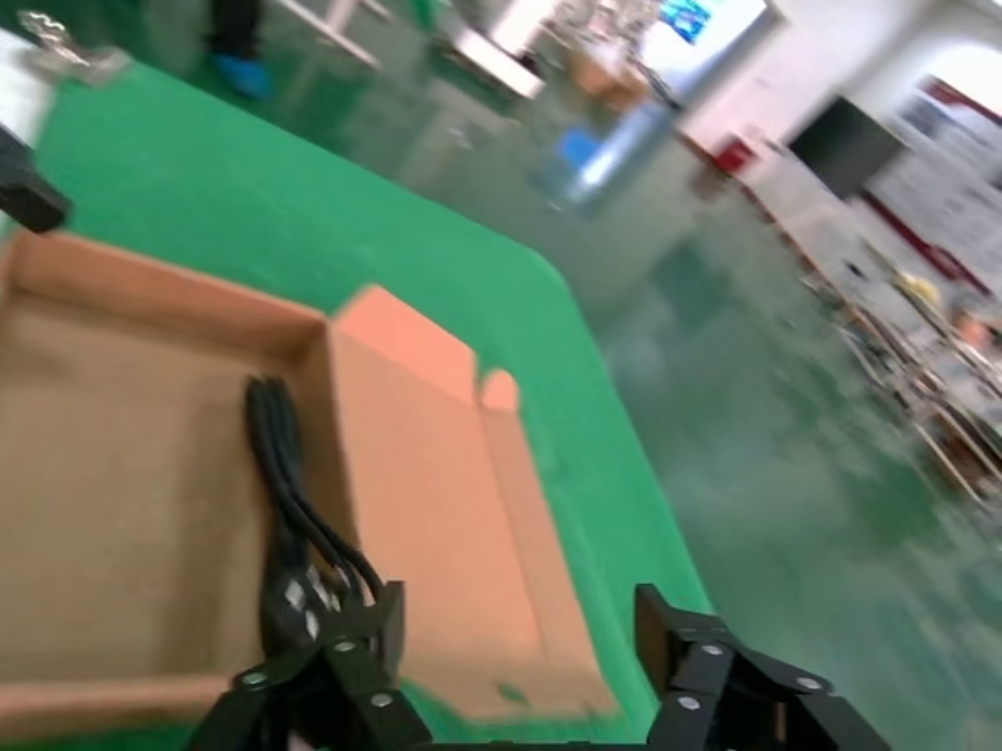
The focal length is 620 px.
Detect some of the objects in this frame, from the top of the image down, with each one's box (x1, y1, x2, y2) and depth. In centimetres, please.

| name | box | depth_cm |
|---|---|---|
| brown cardboard box | [570, 49, 648, 114] | 558.9 |
| black monitor | [789, 97, 905, 199] | 565.8 |
| red bin | [714, 136, 756, 175] | 615.1 |
| open cardboard box | [0, 233, 614, 742] | 31.8 |
| black cable | [246, 379, 382, 599] | 35.1 |

